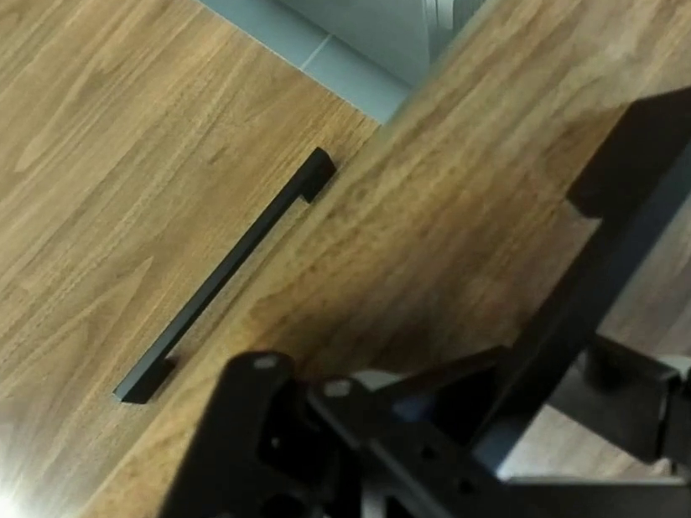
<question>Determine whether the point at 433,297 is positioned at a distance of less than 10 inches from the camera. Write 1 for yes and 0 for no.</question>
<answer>1</answer>
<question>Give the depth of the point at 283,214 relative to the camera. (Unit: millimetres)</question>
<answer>444 millimetres.</answer>
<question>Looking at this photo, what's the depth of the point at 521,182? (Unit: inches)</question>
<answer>The camera is 6.0 inches from the point at 521,182.</answer>
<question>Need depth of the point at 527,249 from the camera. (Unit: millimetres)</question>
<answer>Estimated at 152 millimetres.</answer>
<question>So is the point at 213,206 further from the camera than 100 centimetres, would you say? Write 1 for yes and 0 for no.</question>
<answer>0</answer>
